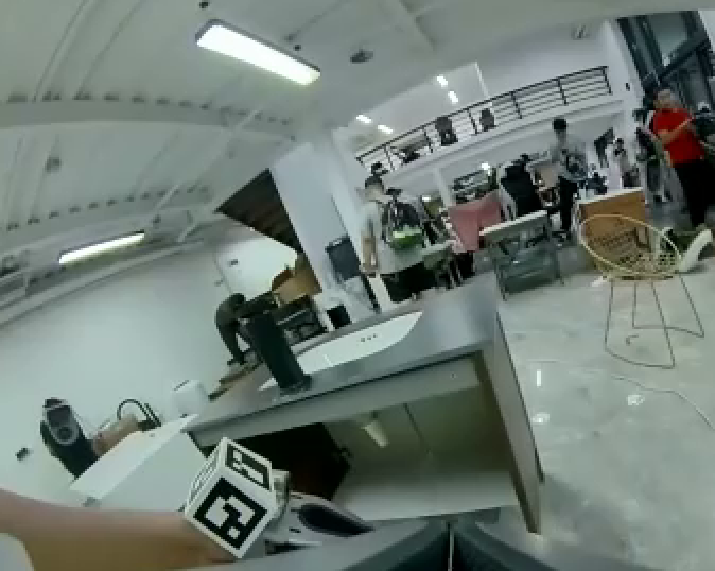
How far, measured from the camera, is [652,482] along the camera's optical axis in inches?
22.75

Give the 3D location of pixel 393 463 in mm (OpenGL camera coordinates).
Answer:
(107, -664, -1086)

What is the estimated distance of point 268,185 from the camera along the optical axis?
5002 millimetres

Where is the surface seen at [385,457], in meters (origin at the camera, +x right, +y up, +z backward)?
(0.078, -0.655, -1.125)

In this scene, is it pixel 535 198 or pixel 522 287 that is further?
pixel 535 198

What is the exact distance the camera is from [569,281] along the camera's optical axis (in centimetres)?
293.4

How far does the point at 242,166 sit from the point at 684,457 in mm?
5252

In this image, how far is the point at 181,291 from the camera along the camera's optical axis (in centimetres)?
560.0

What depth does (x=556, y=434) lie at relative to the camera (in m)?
1.040

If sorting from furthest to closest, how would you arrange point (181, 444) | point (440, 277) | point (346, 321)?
point (346, 321) > point (440, 277) > point (181, 444)

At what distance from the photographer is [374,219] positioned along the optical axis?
305.5cm

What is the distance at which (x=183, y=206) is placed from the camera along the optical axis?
465.7 centimetres

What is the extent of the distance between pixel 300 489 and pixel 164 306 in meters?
5.262

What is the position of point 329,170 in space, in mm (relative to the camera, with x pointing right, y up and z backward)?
(-360, 1373, -4012)

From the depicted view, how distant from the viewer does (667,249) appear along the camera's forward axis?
205.4cm

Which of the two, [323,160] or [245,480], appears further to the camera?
[323,160]

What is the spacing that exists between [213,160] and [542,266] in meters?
4.161

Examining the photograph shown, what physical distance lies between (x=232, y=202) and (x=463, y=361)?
5.408m

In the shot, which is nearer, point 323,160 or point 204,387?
point 323,160

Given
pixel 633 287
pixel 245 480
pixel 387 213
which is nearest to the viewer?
pixel 245 480

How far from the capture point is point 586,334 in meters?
1.724

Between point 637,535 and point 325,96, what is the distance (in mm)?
4607

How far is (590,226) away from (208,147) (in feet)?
13.898
